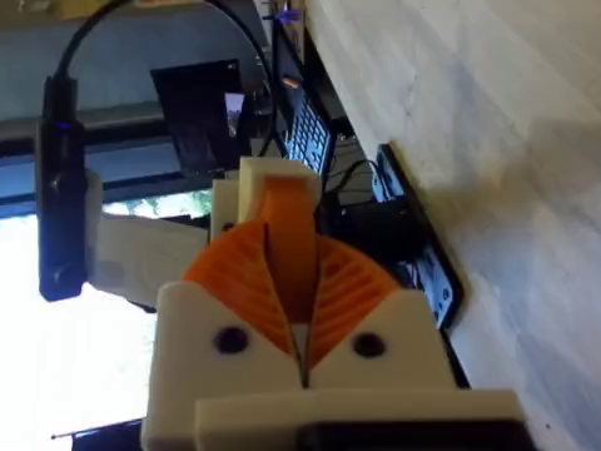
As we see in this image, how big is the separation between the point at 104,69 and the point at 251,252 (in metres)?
3.318

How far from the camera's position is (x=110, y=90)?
3152 millimetres

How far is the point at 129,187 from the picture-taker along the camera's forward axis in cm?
331.8

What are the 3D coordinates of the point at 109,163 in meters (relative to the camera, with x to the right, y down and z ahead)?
(-1.407, -0.458, 3.358)

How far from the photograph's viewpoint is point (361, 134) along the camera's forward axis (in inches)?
23.39

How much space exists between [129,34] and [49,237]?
3.035 metres

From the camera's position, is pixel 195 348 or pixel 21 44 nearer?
pixel 195 348

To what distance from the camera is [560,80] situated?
0.758 ft

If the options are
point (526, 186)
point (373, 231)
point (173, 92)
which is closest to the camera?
point (526, 186)

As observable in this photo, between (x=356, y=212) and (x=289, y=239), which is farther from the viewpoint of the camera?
(x=356, y=212)

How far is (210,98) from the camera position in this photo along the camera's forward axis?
1912 mm

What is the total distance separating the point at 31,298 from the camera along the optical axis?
294.1 centimetres

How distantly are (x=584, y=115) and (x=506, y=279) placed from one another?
0.128m

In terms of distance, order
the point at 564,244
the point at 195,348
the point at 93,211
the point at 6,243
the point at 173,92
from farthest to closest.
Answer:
the point at 6,243, the point at 173,92, the point at 93,211, the point at 564,244, the point at 195,348

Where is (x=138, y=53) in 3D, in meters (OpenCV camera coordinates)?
(-1.070, -1.138, 2.997)

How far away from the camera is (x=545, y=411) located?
29.2 centimetres

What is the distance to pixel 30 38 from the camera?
9.150ft

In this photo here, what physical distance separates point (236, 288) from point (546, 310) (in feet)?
0.673

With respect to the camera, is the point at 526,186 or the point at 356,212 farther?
the point at 356,212

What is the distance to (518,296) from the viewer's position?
30.1 centimetres

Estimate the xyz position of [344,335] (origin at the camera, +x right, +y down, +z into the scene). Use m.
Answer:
(0.014, 0.035, 0.147)

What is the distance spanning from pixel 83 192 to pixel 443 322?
308 mm

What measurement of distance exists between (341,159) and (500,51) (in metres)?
0.525
